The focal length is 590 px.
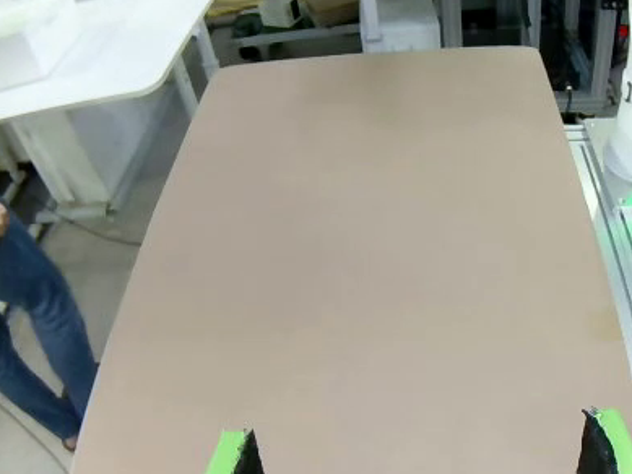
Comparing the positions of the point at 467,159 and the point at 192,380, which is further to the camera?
the point at 467,159

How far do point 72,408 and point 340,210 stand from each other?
4.061 feet

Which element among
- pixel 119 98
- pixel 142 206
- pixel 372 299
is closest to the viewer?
pixel 372 299

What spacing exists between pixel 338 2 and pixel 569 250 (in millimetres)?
1904

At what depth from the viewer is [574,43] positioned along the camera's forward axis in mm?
2095

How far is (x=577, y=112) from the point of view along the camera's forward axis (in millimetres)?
2133

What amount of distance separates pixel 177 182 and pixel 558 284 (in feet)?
1.864

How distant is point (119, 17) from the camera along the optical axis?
4.814 feet

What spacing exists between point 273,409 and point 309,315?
0.402 feet

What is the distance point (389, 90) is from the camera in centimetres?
95.3

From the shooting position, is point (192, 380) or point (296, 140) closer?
point (192, 380)

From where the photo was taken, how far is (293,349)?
25.25 inches

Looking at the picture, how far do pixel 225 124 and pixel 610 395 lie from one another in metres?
0.721

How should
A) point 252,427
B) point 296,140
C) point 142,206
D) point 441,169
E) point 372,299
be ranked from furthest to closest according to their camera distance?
point 142,206, point 296,140, point 441,169, point 372,299, point 252,427

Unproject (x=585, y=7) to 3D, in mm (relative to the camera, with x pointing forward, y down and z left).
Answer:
(1999, -907, -1021)

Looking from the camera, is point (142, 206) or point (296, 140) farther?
point (142, 206)

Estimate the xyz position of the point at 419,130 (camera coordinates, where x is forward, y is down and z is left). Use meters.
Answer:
(0.865, -0.160, -0.154)

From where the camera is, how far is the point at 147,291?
0.747 m

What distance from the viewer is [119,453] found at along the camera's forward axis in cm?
59.0

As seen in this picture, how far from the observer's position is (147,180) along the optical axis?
2453 mm

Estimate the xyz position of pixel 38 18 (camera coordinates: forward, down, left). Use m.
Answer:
(1.291, -0.542, 0.699)

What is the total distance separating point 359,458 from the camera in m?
0.539

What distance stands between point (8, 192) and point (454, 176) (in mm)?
2367
